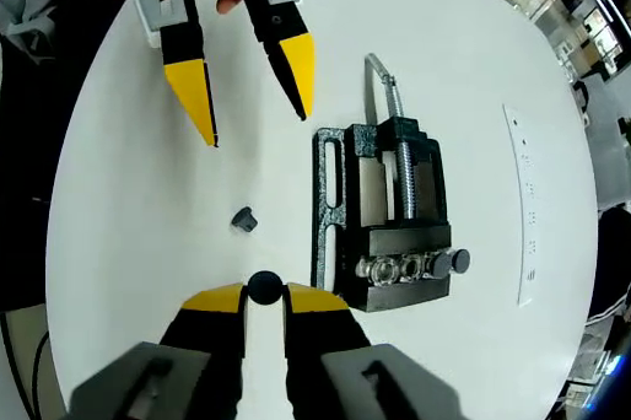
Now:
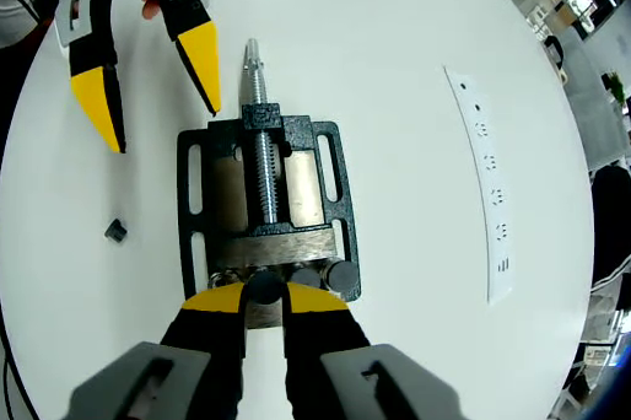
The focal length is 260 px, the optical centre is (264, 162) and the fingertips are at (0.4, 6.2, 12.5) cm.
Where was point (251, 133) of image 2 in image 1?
[396, 141]
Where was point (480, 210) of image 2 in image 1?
[519, 227]
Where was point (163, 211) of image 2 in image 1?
[298, 203]
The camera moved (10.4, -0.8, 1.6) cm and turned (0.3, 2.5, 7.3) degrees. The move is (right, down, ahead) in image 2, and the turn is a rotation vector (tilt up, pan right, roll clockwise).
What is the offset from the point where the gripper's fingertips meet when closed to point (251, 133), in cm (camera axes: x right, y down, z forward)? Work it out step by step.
In image 1: (396, 141)
Lens distortion: too large to triangulate
Depth ≈ 17.9 cm
Right of the camera = (x - centre x) · depth / focal length = (251 - 264) · 17.9 / 260 = -0.9 cm
Down from the camera = (y - centre y) · depth / focal length = (133 - 162) · 17.9 / 260 = -2.0 cm
From the fingertips = (right, down, depth) - fingertips = (-0.9, -2.0, 17.9) - (0.4, 6.2, 12.5) = (-1.3, -8.2, 5.4) cm
Between the fingers? no
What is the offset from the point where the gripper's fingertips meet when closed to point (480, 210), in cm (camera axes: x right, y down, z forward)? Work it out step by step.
In image 1: (519, 227)
Lens distortion: too large to triangulate
Depth ≈ 21.0 cm
Right of the camera ≈ 23.9 cm
Down from the camera ≈ 5.4 cm
From the fingertips = (right, down, depth) - fingertips = (23.9, 5.4, 21.0) - (0.4, 6.2, 12.5) = (23.5, -0.8, 8.5) cm
Between the fingers? no
